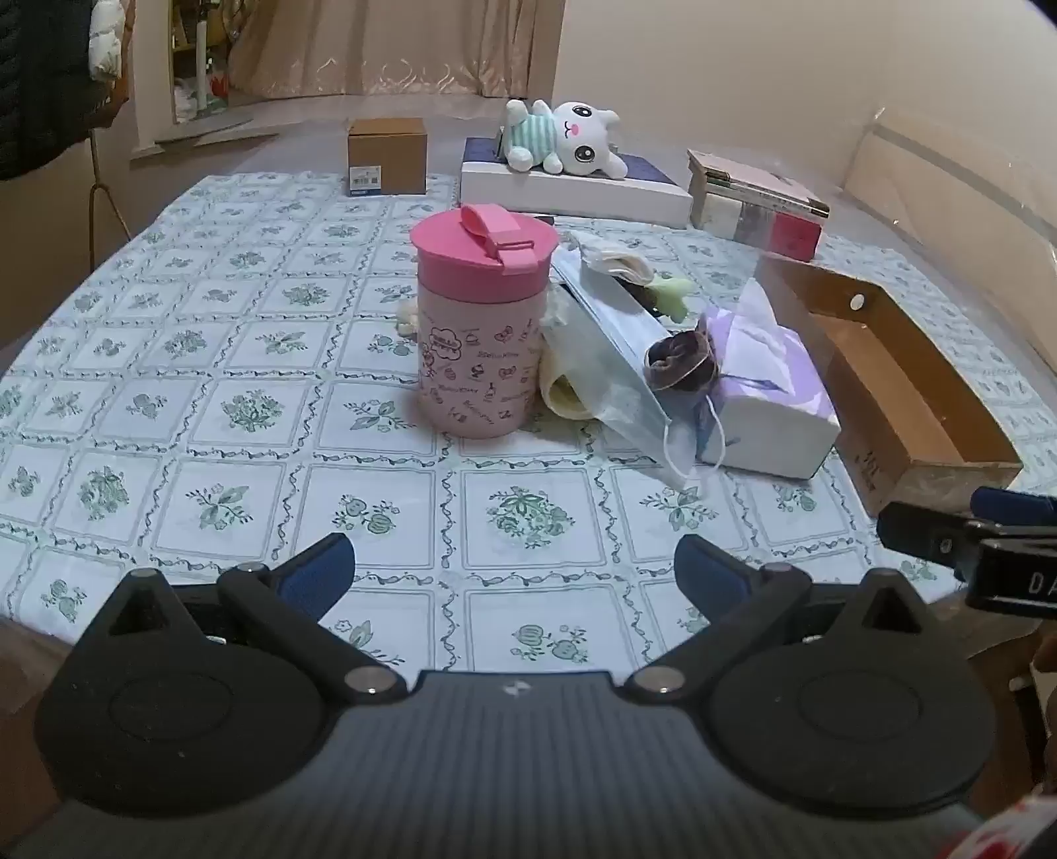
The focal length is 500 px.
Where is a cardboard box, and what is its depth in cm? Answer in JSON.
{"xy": [387, 150], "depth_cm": 64.5}
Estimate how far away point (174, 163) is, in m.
1.218
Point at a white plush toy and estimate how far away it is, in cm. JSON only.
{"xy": [567, 138], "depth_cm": 62.8}
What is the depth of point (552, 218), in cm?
65.3
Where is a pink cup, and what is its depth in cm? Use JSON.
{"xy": [482, 258], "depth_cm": 25.8}
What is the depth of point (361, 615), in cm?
23.6
